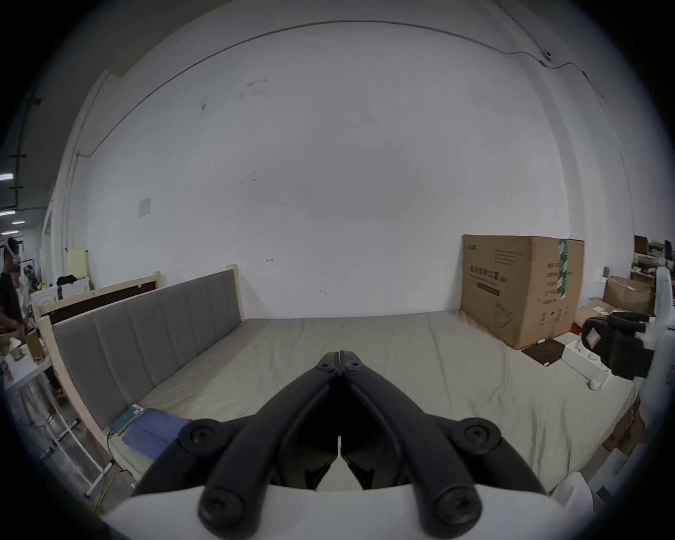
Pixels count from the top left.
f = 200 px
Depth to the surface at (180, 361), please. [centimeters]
65cm
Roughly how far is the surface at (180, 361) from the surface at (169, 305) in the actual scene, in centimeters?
25cm
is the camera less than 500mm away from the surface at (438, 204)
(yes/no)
no
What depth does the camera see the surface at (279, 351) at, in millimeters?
845mm
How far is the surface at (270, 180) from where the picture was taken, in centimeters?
116cm
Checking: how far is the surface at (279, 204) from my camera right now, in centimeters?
118cm
